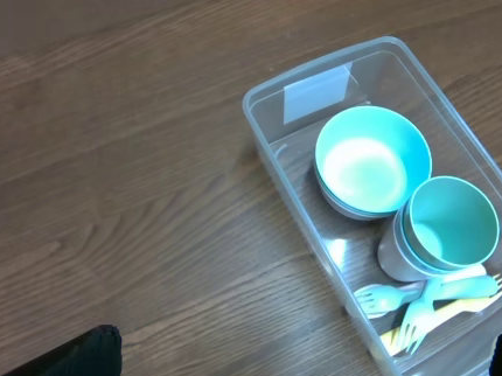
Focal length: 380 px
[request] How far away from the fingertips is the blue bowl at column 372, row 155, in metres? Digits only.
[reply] 0.363
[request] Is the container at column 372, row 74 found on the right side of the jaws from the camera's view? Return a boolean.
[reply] True
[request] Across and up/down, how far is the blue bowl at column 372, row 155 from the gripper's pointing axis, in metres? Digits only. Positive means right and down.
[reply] [0.074, 0.063]
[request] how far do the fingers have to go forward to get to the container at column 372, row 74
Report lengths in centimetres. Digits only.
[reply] 38.2
